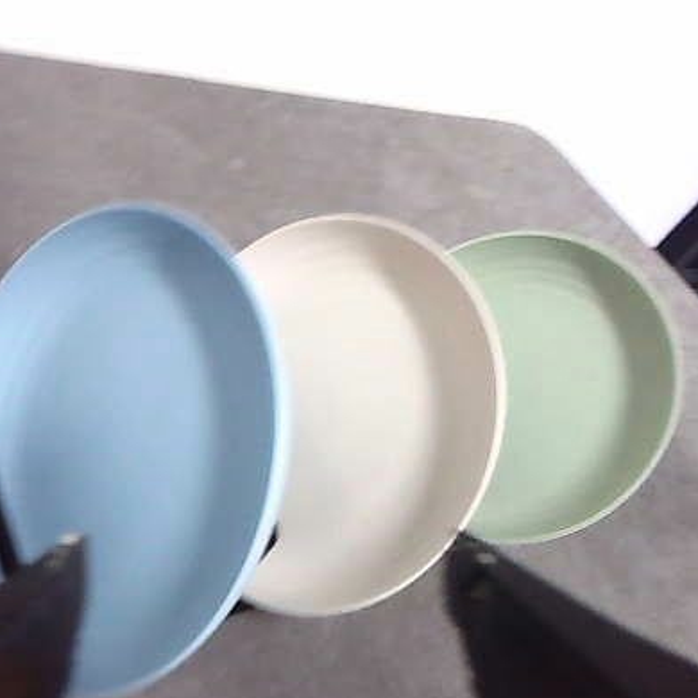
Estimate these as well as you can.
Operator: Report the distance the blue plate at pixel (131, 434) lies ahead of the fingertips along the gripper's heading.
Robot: Close to 21.4 centimetres.
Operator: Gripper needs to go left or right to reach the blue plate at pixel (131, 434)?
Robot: Left.
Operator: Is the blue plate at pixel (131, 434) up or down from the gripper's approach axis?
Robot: Move down.
